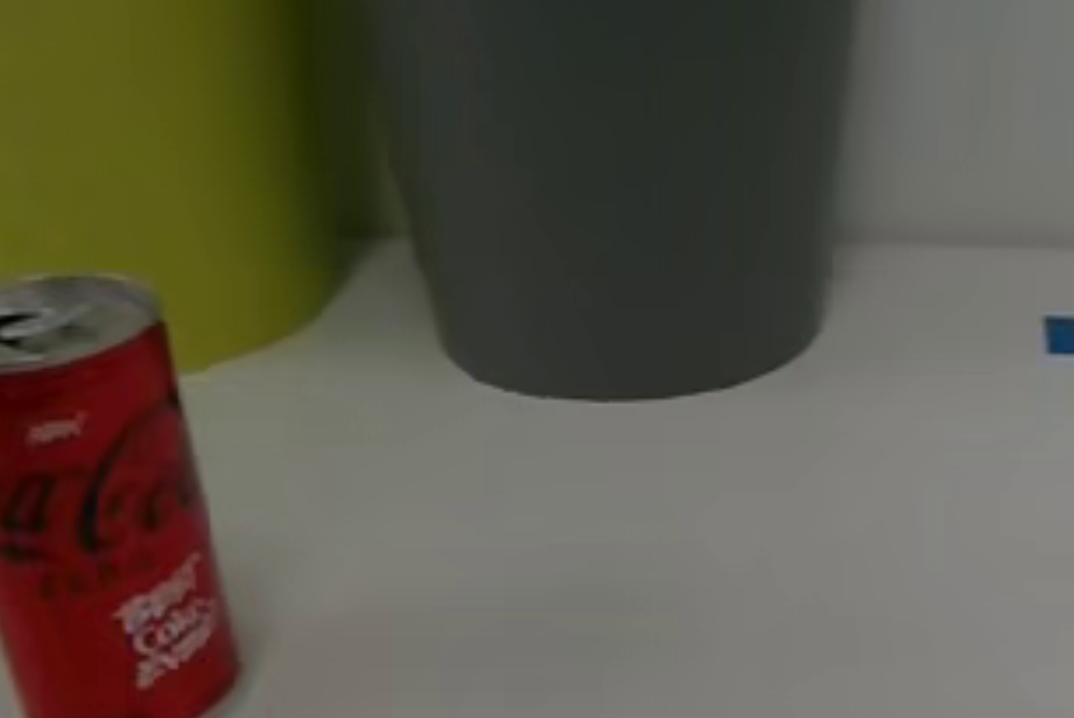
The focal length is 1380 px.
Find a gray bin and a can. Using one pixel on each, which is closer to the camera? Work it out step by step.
Gray bin: pixel (606, 22), depth ≈ 42.0 cm
Can: pixel (75, 516), depth ≈ 29.1 cm
Comparison: 29.1 < 42.0
Answer: can
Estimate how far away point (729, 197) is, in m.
0.463
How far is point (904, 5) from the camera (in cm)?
58.9
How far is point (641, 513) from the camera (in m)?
0.422
